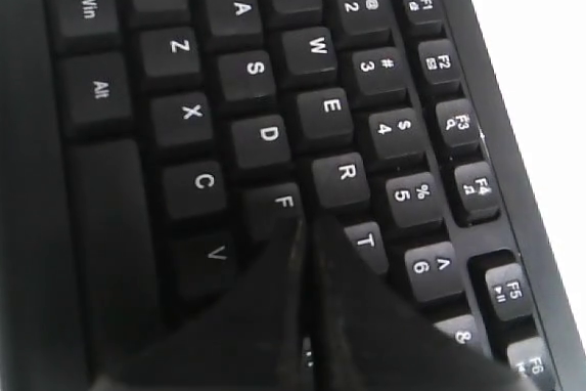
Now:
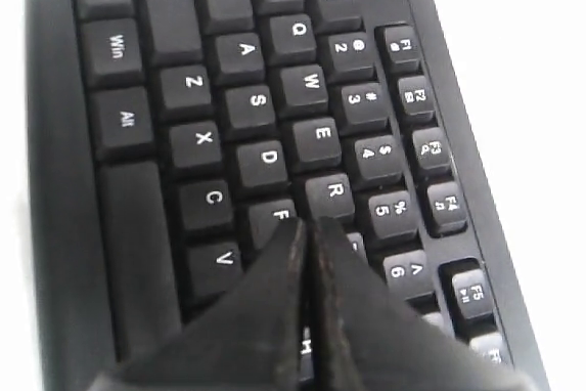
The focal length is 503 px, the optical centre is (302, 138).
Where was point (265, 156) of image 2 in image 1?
[264, 132]
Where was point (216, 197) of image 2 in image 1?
[207, 180]
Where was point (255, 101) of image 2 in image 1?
[252, 69]
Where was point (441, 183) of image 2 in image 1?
[469, 163]
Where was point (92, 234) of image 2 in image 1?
[60, 226]
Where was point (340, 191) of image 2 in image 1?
[352, 173]
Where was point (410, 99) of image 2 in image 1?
[432, 66]
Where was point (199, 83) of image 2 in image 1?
[186, 48]
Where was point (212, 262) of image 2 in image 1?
[202, 258]
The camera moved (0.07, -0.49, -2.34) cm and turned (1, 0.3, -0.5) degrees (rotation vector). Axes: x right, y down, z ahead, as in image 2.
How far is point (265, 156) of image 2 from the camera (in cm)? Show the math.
Match in image 1: (264, 132)
Lens distortion: small
Without the rotation = (264, 132) rotated by (-1, -0.3, 0.5) degrees = (261, 140)
Shift in y = 140 − 156 = -16 px
Pixels from centre = 140 − 138 = 2 px
Depth = (focal length × move down − pixels from centre × move ahead) ÷ shift = (503 × (-0.49) − 2 × (-2.34)) ÷ (-16) = (-246.47 − (-4.68)) ÷ (-16) = -241.79 ÷ (-16) = 15.1 cm
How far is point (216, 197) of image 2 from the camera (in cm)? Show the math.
Match in image 1: (207, 180)
Lens distortion: small
Without the rotation = (207, 180) rotated by (-1, -0.3, 0.5) degrees = (204, 188)
Shift in x = 204 − 216 = -12 px
Pixels from centre = 204 − 302 = -98 px
Depth = (focal length × move right − pixels from centre × move ahead) ÷ shift = (503 × 0.07 − (-98) × (-2.34)) ÷ (-12) = (35.21 − 229.32) ÷ (-12) = -194.11 ÷ (-12) = 16.2 cm
